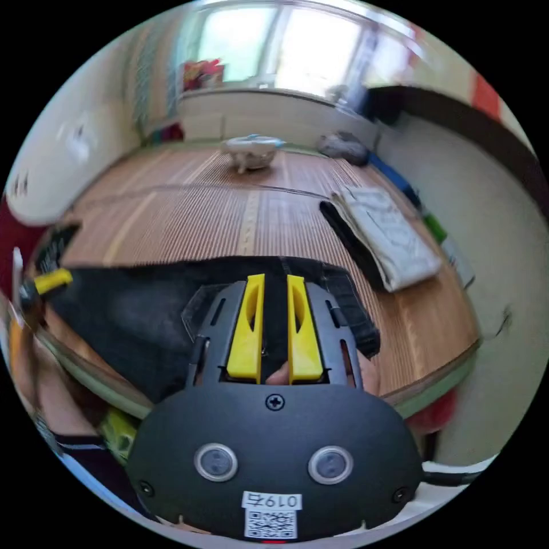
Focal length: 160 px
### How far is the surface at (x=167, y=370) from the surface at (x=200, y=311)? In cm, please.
roughly 17.7 centimeters

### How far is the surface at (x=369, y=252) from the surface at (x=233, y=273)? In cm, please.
roughly 47.5 centimeters

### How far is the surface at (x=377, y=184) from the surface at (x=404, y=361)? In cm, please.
roughly 148.8 centimeters

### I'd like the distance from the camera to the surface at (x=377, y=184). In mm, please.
roughly 1178 millimeters

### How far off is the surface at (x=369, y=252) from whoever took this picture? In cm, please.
roughly 52.4 centimeters

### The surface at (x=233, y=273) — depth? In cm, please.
roughly 44.7 centimeters

